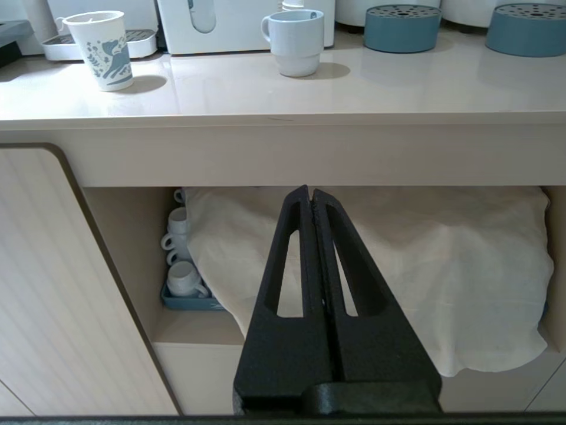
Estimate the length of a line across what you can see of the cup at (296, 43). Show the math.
Real size ≈ 7.3 cm
Edges: (269, 43), (323, 43)
Apparent size = 323 − 269 = 54 px
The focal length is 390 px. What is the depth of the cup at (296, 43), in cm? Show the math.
Distance from the camera = focal length × real size / apparent size = 390 × 7.3 / 54 = 52.7 cm
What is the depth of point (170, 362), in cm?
81.5
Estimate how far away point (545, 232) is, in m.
0.731
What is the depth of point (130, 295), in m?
0.687
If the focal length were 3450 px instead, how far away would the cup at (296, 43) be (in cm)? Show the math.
Distance from the camera = focal length × real size / apparent size = 3450 × 7.3 / 54 = 466.4 cm
